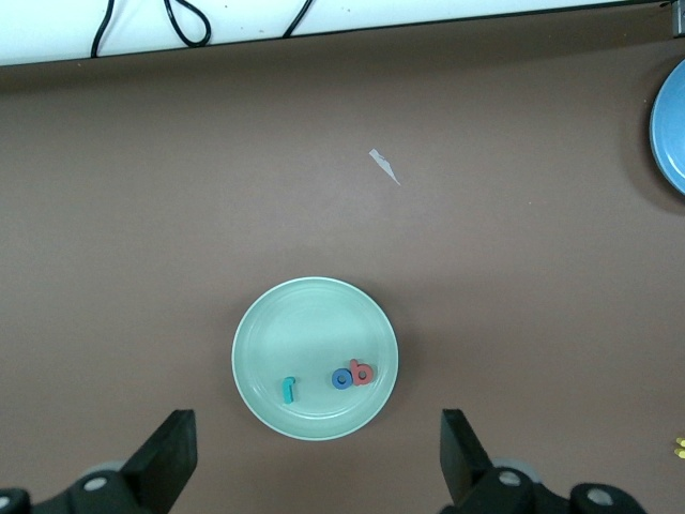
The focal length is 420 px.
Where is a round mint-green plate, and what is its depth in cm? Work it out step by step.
Position in the image: (315, 323)
Opposite edges: (232, 358), (397, 358)
Size in pixels = 397 - 232 = 165 px
Actual size ≈ 19.7 cm
Depth = focal length × actual size / size in pixels = 420 × 19.7 / 165 = 50.1 cm
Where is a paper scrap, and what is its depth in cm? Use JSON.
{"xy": [381, 161], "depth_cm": 50.3}
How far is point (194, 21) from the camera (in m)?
0.481
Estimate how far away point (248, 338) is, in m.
0.506
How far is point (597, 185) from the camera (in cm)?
50.0
